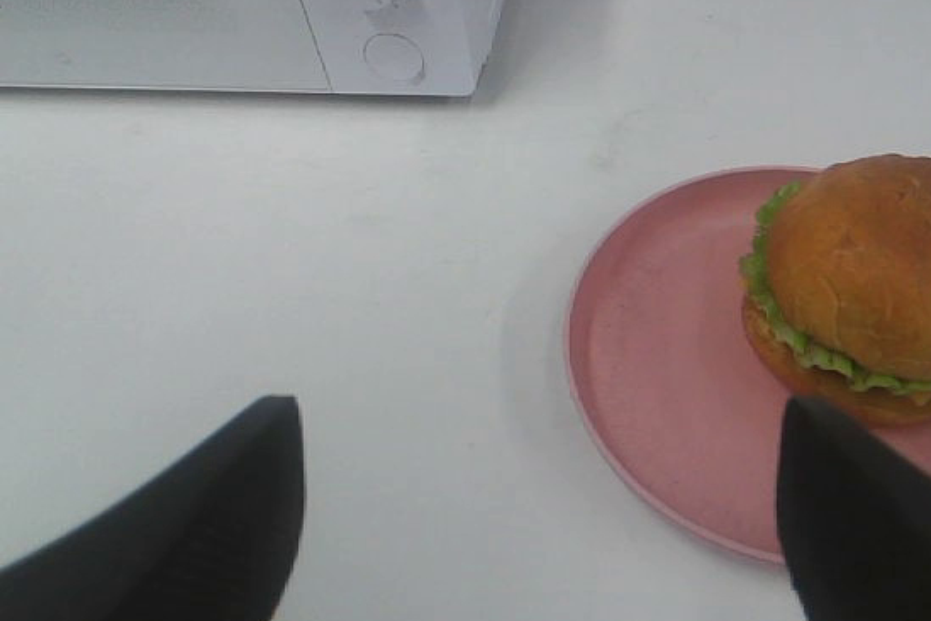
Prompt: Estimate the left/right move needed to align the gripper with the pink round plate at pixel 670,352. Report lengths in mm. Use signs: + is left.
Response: -67

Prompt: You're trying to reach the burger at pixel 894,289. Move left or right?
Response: right

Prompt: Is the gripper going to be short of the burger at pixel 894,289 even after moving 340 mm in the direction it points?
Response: no

